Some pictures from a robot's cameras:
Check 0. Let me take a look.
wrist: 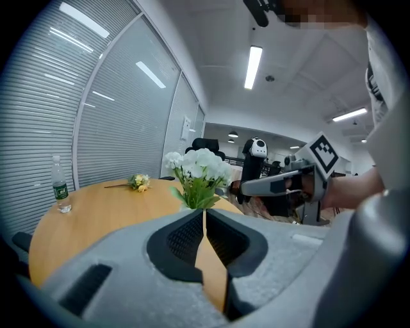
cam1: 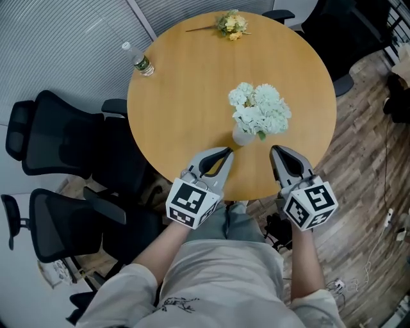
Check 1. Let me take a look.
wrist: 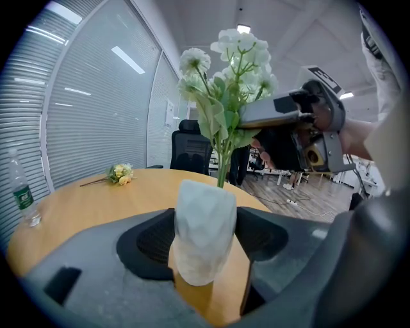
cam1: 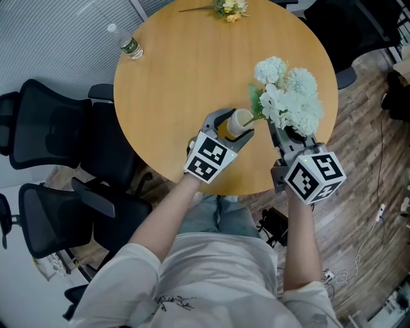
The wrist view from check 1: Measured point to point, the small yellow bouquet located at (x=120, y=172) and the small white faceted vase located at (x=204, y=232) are 1.9 feet apart.
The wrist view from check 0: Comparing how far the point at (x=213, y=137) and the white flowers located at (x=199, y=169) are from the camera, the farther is the point at (x=213, y=137).
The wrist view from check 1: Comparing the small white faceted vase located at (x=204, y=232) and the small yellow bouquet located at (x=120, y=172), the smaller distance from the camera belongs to the small white faceted vase.
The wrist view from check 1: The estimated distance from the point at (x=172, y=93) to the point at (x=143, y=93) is 3.1 feet.
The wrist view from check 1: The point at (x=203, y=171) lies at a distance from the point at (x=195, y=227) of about 3.1 feet.
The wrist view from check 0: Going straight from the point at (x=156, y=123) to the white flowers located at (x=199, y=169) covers 4.1 feet.
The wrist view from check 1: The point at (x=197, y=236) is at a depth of 0.2 feet.
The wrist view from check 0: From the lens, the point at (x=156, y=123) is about 3.7 feet away.
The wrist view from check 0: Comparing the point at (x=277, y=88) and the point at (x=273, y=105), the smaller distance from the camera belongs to the point at (x=277, y=88).
